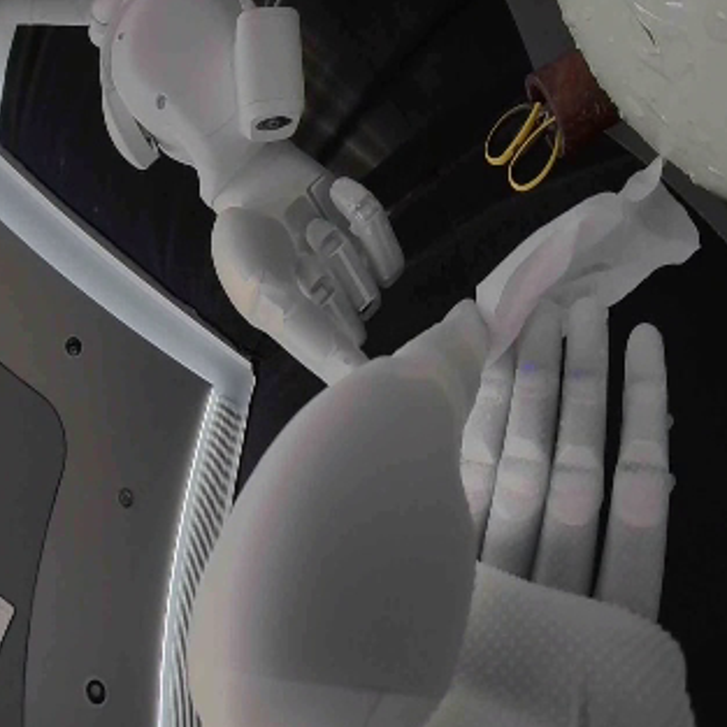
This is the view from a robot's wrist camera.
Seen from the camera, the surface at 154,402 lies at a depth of 1.32 m.
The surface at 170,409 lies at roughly 1.38 m from the camera.
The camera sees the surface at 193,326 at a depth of 1.62 m.
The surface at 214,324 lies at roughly 1.71 m from the camera.
